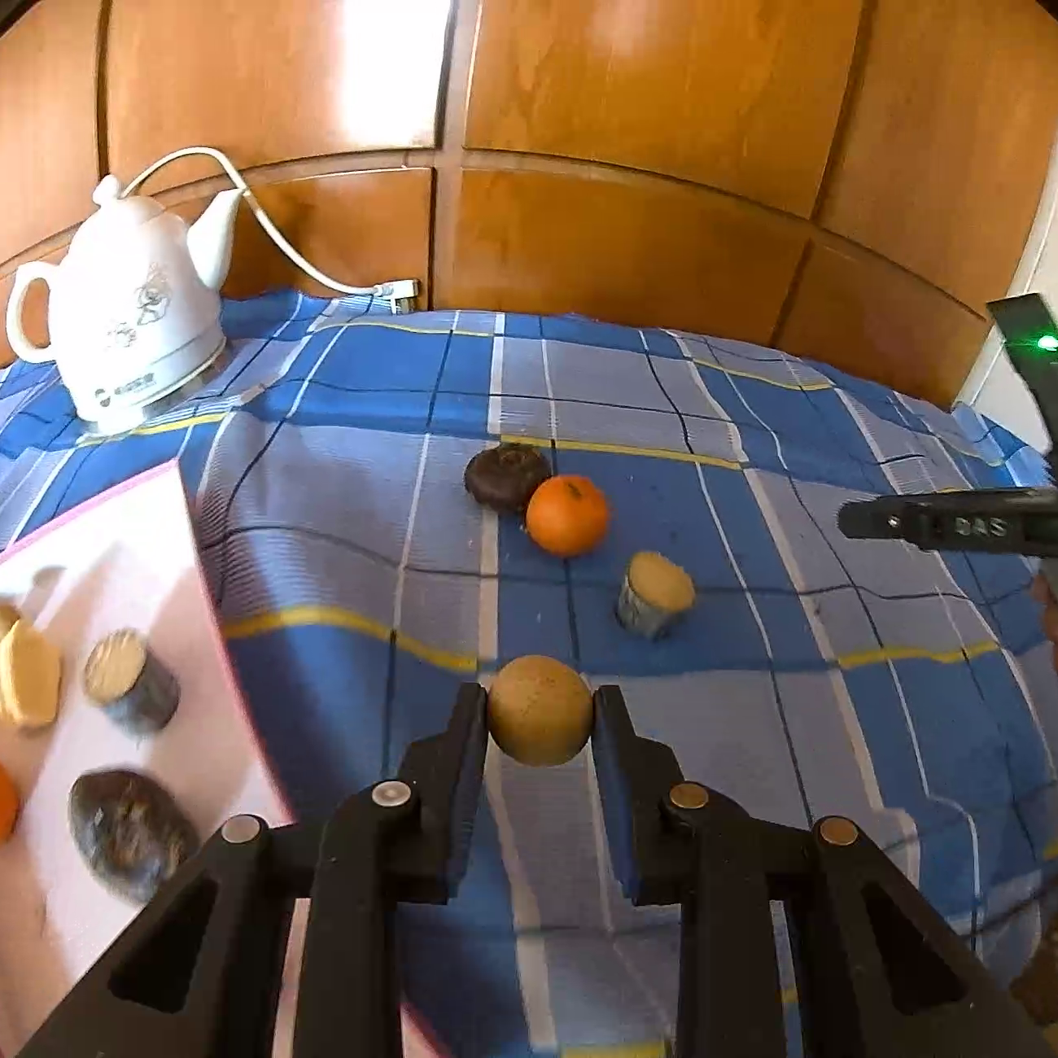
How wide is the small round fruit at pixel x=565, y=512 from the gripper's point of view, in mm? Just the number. 38
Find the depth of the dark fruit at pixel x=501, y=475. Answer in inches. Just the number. 9.7
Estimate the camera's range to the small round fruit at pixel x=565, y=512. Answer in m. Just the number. 0.224
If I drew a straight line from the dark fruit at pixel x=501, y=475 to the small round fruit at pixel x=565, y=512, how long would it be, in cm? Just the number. 4.4
